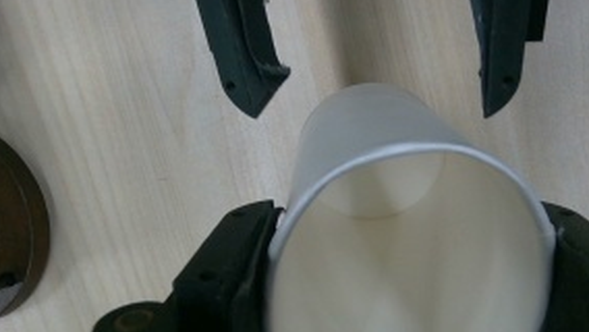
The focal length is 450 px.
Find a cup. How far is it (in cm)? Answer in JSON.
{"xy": [407, 285], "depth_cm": 13.6}
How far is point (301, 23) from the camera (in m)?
0.198
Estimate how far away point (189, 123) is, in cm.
21.0
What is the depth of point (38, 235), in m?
0.218
